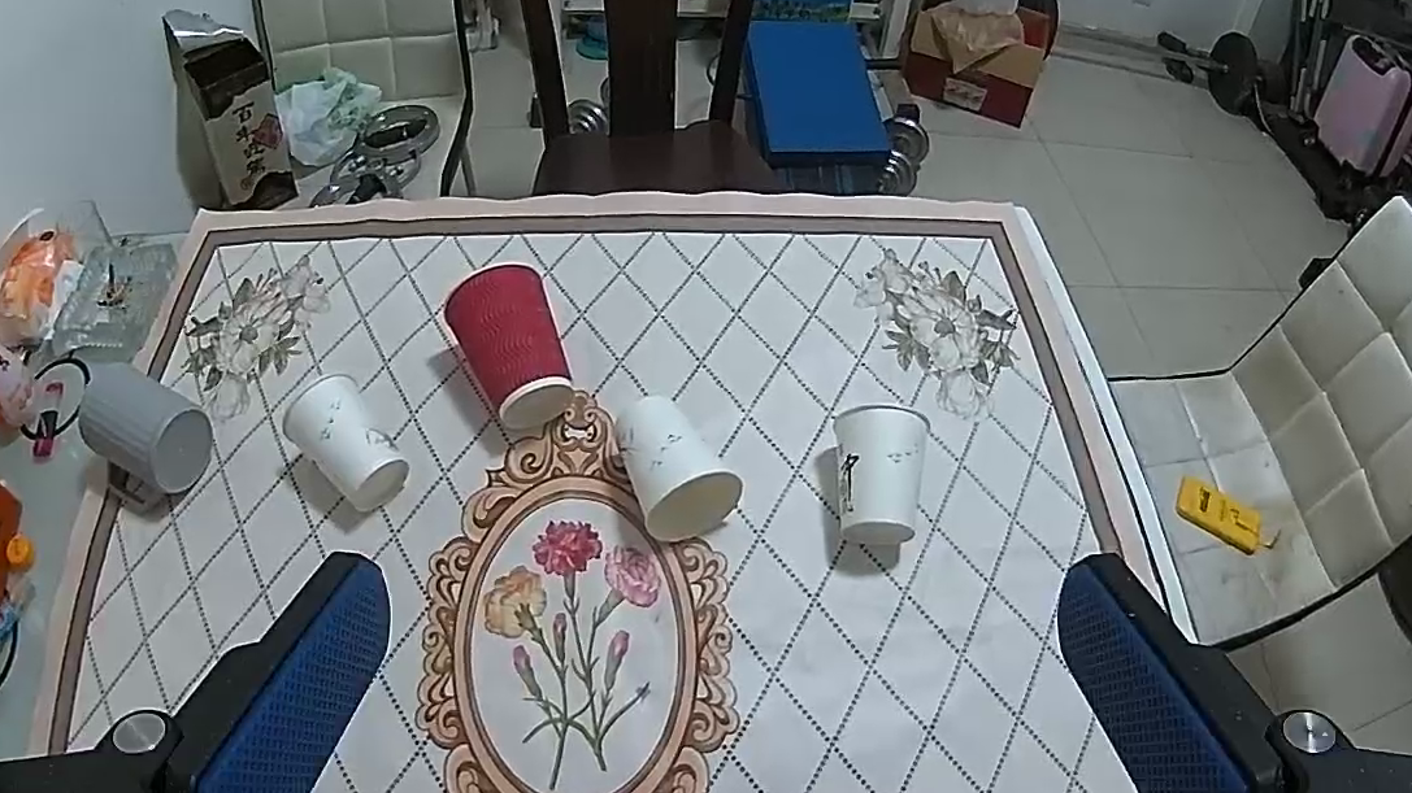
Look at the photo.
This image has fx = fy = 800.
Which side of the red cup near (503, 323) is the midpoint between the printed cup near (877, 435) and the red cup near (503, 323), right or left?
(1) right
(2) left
1
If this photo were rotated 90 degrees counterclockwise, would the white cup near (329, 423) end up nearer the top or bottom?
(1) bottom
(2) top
1
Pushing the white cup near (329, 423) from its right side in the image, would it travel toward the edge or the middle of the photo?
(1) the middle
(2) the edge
2
